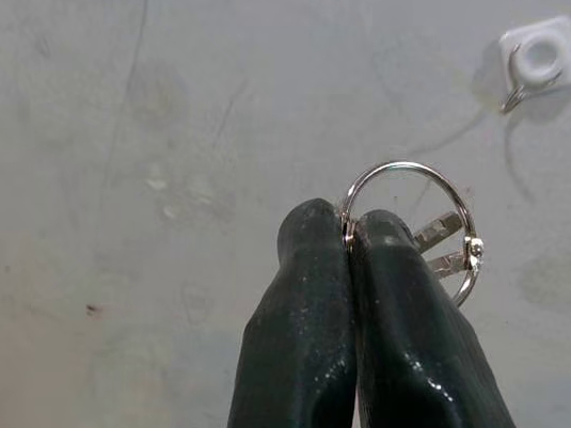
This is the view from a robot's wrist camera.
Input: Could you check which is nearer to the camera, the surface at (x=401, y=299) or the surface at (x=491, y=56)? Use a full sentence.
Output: Between the surface at (x=401, y=299) and the surface at (x=491, y=56), the lens is nearest to the surface at (x=401, y=299).
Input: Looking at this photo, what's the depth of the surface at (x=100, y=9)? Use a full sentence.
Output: Seen from the camera, the surface at (x=100, y=9) lies at a depth of 34.9 cm.
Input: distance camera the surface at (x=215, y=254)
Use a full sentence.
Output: The range from the camera to the surface at (x=215, y=254) is 38.1 cm.
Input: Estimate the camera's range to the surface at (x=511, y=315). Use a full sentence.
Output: The surface at (x=511, y=315) is at a depth of 33.4 cm.
